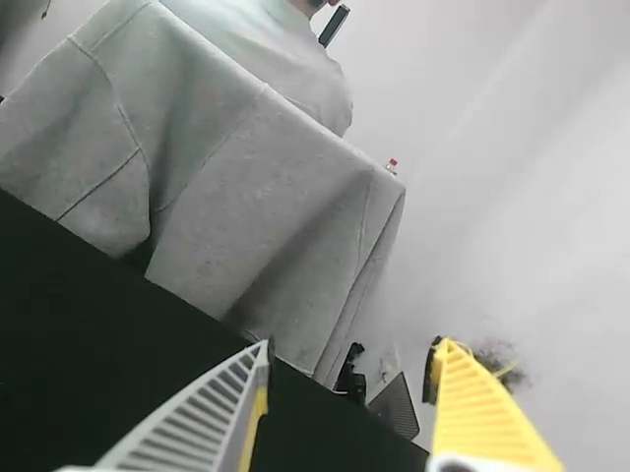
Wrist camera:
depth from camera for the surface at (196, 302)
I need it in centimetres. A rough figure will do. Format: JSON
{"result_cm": 62}

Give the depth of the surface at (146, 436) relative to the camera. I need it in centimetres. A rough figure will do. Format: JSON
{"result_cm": 8}

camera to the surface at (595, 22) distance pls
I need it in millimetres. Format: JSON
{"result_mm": 1608}

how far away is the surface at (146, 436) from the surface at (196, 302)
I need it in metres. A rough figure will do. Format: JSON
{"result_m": 0.55}

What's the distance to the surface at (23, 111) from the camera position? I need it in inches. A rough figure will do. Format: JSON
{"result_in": 21}

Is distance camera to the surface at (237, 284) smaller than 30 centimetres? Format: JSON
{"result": false}

